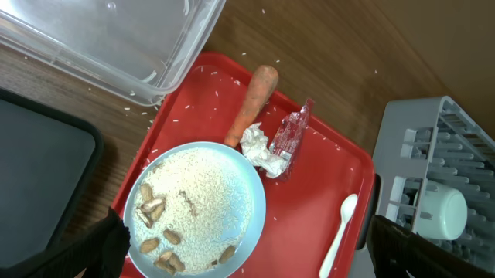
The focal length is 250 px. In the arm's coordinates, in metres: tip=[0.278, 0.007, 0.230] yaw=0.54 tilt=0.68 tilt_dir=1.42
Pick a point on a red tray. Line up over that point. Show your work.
Red tray: at (332, 172)
Going straight down, the gripper lands at: (158, 174)
Error right in the picture ≈ 0.300 m
Error up in the picture ≈ -0.006 m
Picture right, in the arm's axes = (cos(yaw), sin(yaw)) = (cos(0.54), sin(0.54)) = (0.858, 0.514)
Picture up, in the arm's axes = (-sin(yaw), cos(yaw)) = (-0.514, 0.858)
Move = error right × picture right + error up × picture up = 0.300 × (0.858, 0.514) + (-0.006) × (-0.514, 0.858) = (0.260, 0.149) m
New position = tip + move = (0.278, 0.007) + (0.260, 0.149) = (0.538, 0.156) m
Distance to move = √(0.260² + 0.149²) = 0.300 m
Lined up already (within 0.02 m)? 0.300 ≥ 0.02, so no
